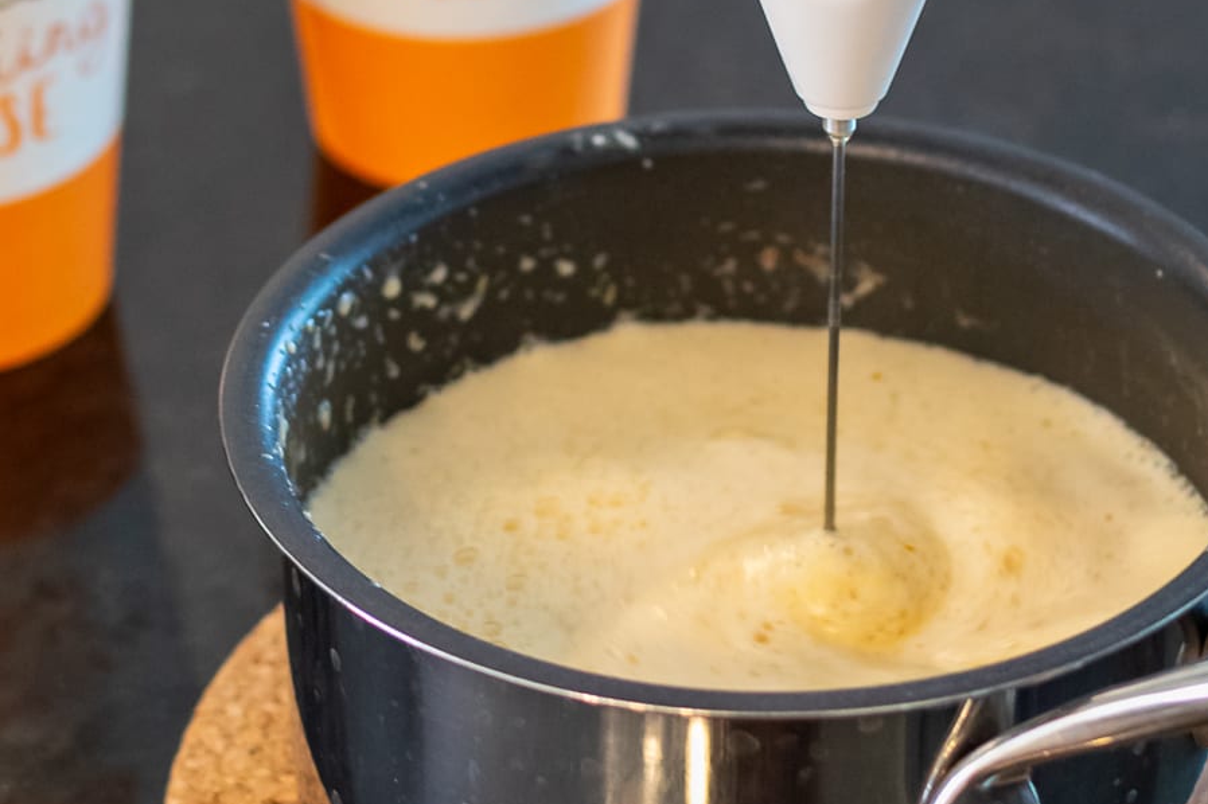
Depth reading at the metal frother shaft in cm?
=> Roughly 61.5 centimeters
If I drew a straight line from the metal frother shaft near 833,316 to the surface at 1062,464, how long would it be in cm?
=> Roughly 6.3 centimeters
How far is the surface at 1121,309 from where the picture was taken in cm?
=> Roughly 64.4 centimeters
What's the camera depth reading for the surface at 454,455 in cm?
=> Roughly 65.5 centimeters
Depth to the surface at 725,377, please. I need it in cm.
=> Roughly 68.3 centimeters
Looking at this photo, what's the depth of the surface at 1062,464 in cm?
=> Roughly 65.8 centimeters
